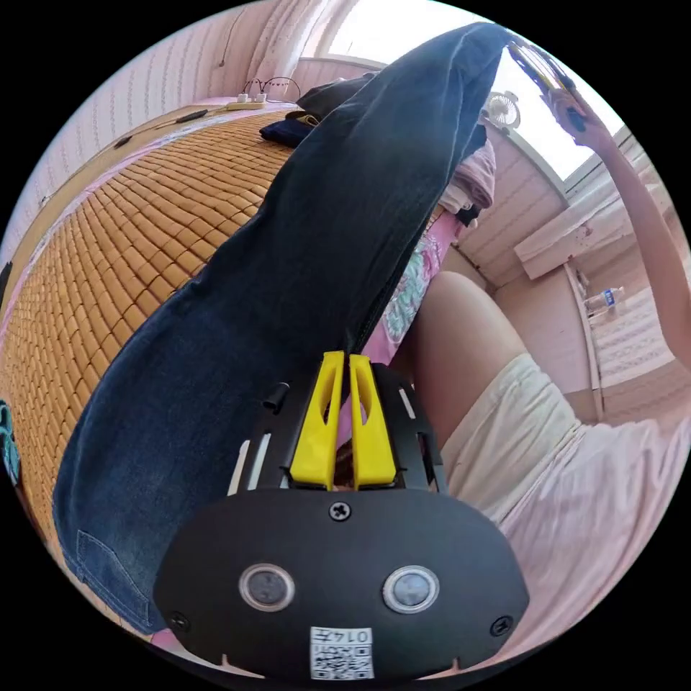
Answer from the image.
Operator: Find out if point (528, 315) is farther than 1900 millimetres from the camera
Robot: No
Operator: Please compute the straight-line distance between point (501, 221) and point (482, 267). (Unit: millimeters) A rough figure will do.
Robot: 413 millimetres
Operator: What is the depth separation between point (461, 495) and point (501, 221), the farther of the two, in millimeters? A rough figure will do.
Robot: 821 millimetres
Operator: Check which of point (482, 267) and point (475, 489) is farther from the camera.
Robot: Point (482, 267)
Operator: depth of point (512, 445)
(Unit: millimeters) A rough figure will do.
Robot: 155 millimetres
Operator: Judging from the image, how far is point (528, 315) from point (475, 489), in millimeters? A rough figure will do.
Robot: 1313 millimetres
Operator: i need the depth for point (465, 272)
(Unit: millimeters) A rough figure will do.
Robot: 1325 millimetres
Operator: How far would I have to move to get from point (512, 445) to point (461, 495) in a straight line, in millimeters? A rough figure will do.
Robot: 75 millimetres
